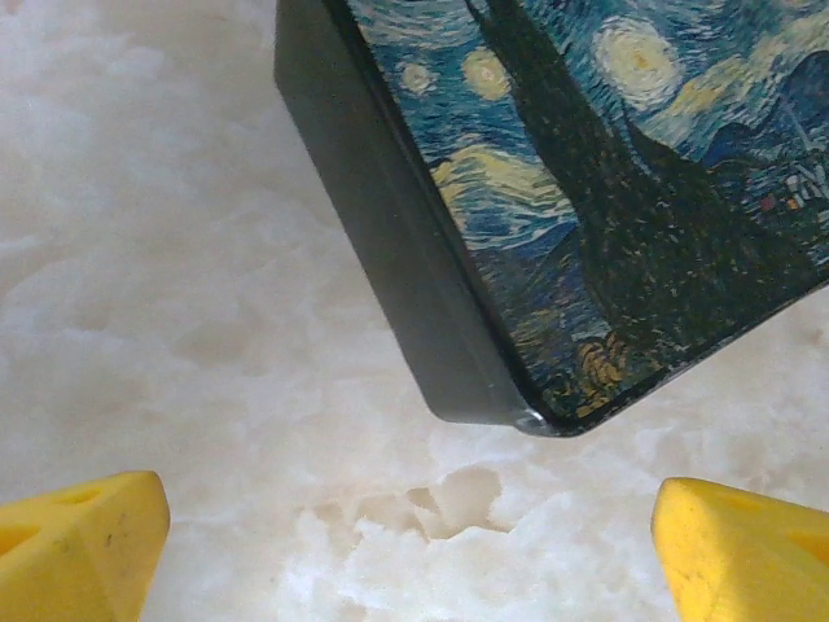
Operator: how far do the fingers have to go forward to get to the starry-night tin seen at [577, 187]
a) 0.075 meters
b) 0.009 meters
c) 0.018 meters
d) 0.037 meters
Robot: a) 0.075 meters
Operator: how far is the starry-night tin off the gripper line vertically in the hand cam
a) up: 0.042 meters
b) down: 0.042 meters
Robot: a) up: 0.042 meters
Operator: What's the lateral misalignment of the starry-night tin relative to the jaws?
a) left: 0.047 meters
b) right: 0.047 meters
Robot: b) right: 0.047 meters
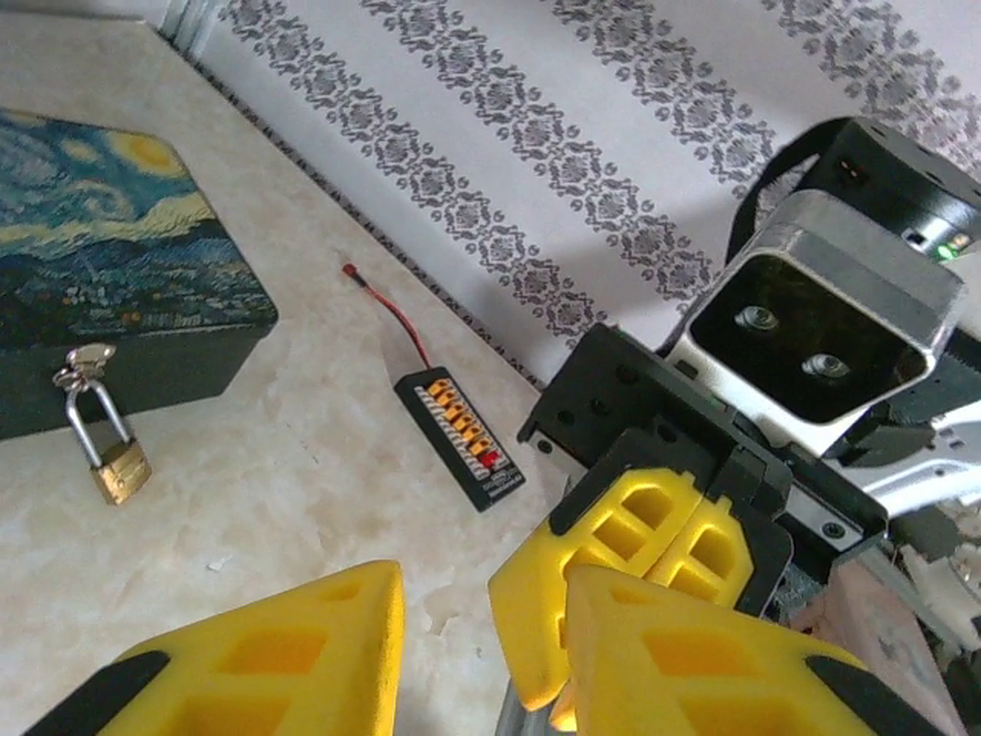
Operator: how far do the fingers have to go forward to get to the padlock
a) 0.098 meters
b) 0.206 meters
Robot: b) 0.206 meters
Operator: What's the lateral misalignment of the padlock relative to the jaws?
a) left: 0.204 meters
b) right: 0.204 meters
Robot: a) left: 0.204 meters
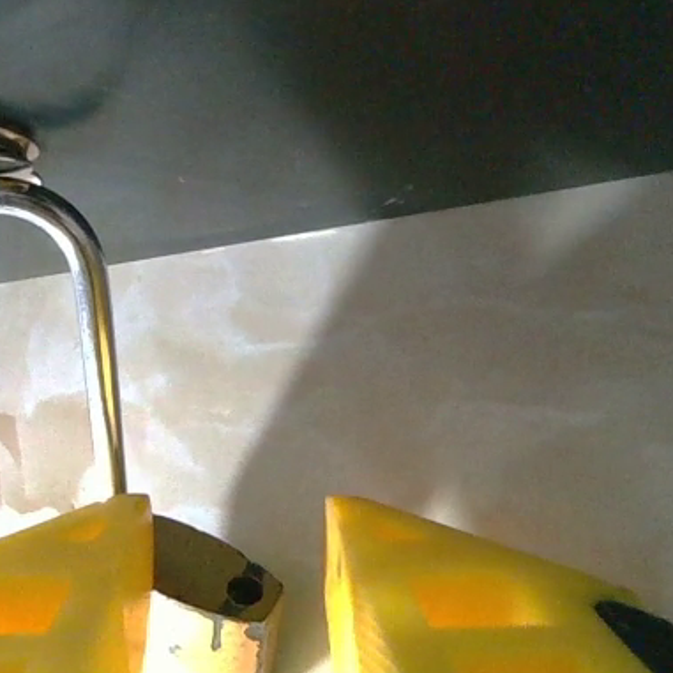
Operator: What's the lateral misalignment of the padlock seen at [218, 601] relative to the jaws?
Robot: Left: 0.003 meters
